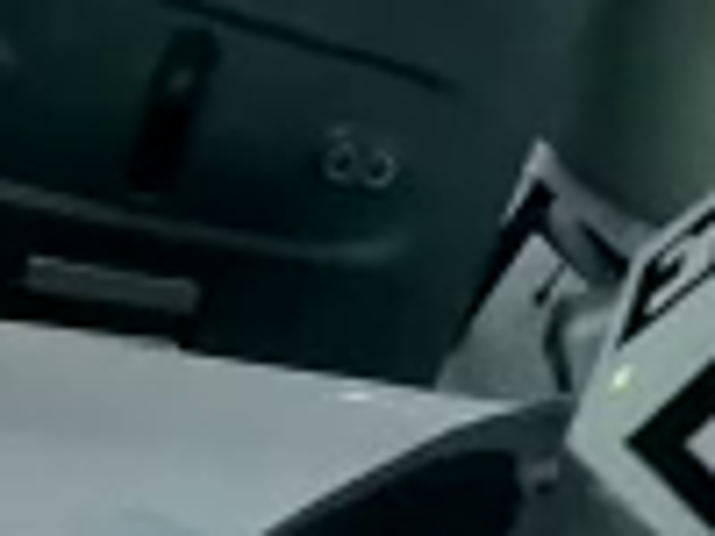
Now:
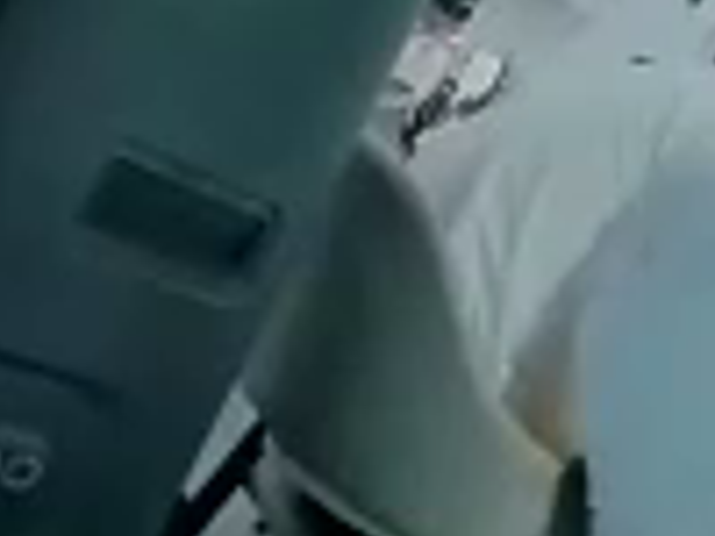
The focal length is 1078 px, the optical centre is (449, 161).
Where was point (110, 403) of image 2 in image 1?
[453, 97]
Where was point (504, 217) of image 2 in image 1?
out of view
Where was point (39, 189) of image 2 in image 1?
out of view
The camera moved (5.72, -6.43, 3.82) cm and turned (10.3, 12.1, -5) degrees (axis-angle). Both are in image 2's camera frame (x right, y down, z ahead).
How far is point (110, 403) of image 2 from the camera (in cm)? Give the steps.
In image 1: (453, 97)
Lens distortion: too large to triangulate
Depth ~ 58.4 cm
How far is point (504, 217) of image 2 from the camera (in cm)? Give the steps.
In image 1: out of view, so can't triangulate
Depth ~ 84.6 cm
